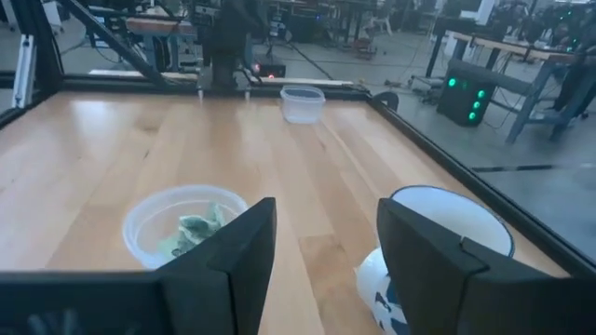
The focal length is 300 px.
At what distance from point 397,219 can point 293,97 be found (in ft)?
1.830

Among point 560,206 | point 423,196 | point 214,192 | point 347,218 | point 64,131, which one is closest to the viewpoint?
point 423,196

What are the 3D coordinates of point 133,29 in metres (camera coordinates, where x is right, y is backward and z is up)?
(-0.976, -1.782, 0.827)

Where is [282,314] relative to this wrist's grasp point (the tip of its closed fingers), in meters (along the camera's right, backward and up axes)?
(-0.023, -0.142, -0.105)

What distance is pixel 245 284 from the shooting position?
0.067 meters

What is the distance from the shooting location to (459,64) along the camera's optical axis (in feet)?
12.948

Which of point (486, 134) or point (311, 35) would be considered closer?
point (486, 134)

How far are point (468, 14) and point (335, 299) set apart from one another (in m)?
4.821

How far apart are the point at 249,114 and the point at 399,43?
191.47 inches

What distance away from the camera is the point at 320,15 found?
4.628 m

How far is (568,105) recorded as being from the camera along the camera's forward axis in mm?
3786

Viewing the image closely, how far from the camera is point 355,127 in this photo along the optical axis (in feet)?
2.107

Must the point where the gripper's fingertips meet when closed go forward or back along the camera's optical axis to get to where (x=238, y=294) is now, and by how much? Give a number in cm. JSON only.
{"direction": "back", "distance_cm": 4.7}

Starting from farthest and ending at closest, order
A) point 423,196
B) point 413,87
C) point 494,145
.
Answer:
point 413,87 > point 494,145 > point 423,196

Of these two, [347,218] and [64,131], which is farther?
[64,131]

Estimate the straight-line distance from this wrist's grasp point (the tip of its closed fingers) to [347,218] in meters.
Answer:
0.273

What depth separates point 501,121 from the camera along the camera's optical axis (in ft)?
13.182

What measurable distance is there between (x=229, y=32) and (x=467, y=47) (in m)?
4.621

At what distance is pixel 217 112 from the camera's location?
62.8 cm

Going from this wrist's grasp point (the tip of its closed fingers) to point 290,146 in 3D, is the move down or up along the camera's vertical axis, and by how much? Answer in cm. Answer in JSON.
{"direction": "up", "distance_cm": 5.5}

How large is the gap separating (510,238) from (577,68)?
16.301ft

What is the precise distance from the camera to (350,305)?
266 millimetres

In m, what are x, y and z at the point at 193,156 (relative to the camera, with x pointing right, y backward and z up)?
(-0.159, -0.463, 0.017)

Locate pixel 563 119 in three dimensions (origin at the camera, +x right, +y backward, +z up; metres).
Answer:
(3.456, -3.852, 0.622)

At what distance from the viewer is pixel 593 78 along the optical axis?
3.583 m

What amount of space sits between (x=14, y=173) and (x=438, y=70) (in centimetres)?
517.0

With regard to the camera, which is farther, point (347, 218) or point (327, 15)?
point (327, 15)
